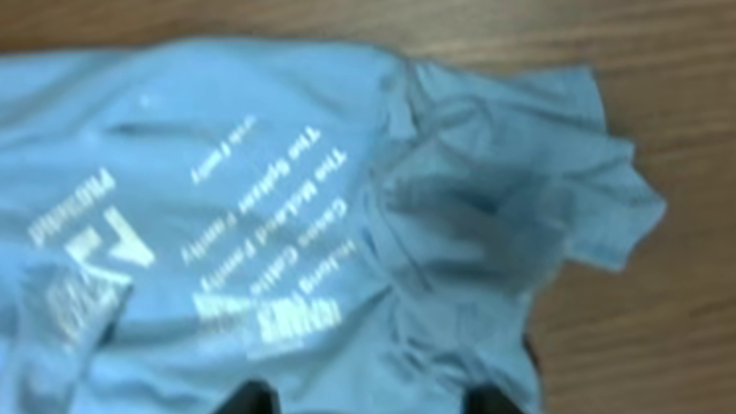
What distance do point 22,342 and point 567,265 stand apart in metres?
0.334

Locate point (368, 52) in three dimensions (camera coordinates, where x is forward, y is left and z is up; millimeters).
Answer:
(354, 0, 87)

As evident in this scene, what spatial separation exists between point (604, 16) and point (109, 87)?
28.2 cm

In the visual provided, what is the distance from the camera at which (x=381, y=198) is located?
35.3 cm

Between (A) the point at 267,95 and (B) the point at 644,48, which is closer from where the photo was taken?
(B) the point at 644,48

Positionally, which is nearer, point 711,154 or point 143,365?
point 711,154

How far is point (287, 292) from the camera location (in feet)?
1.269

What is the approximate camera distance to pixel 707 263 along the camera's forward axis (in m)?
0.352

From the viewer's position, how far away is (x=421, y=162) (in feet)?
1.153

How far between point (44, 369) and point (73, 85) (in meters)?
0.180

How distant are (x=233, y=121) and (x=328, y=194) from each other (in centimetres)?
7.0

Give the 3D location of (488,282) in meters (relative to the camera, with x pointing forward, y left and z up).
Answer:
(0.333, -0.062, -0.039)

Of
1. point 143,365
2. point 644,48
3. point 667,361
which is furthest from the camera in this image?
point 143,365

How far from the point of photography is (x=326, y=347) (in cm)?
39.0

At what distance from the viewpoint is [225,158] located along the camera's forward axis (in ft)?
1.238

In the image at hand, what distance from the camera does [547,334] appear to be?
371mm

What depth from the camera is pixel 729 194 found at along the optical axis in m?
0.344

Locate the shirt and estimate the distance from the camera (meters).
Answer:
[216,223], 0.384 meters
